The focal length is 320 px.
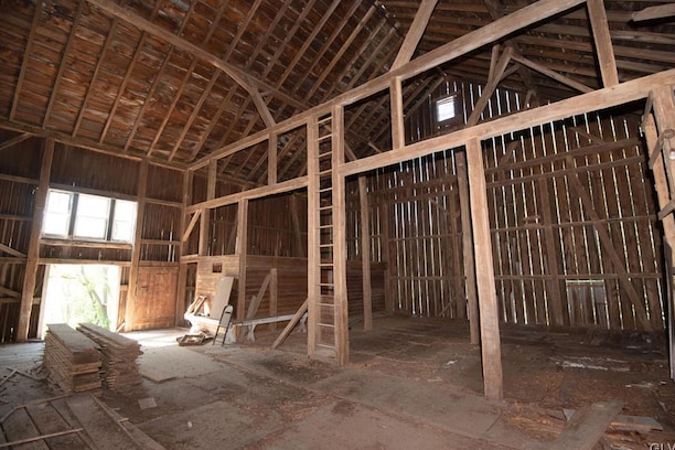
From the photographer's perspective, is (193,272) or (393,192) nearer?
(193,272)

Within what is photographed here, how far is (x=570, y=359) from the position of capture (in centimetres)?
654

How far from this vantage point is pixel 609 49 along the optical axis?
428 centimetres

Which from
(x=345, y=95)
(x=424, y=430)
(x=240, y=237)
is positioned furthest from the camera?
(x=240, y=237)

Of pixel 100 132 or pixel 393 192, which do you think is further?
pixel 393 192

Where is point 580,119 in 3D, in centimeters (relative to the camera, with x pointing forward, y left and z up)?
(985, -747, 324)

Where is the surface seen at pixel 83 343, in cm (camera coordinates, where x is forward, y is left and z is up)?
(535, 430, -201)

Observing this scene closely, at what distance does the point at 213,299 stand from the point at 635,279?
1210cm

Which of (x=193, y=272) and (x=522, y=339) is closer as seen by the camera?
(x=522, y=339)

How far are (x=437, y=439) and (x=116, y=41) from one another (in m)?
10.6

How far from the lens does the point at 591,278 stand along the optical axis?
9514 mm

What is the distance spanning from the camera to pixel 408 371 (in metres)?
5.81

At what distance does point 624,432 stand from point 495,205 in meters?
8.83

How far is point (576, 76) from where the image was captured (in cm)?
846

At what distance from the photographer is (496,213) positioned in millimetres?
11400

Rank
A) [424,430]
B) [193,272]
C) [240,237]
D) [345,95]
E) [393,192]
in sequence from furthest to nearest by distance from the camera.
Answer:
[393,192] > [193,272] > [240,237] > [345,95] > [424,430]

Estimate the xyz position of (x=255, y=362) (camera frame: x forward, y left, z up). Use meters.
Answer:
(6.50, 1.69, -2.81)

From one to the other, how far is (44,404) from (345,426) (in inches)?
161

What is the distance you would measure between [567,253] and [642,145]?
3.55 metres

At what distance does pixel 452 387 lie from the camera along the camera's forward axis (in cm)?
497

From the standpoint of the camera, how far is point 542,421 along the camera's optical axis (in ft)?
12.5

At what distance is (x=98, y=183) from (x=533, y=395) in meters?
12.3

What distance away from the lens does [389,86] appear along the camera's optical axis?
6638mm
